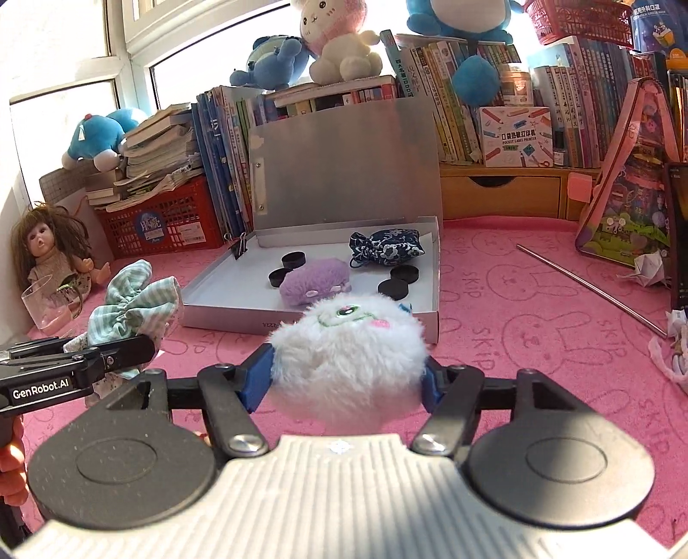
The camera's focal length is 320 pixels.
The point at (x=536, y=131) is at a depth of 15.4 inches.
The point at (x=198, y=150) is at a depth of 20.8 inches.
The point at (x=361, y=330) is at a depth of 4.7 inches.
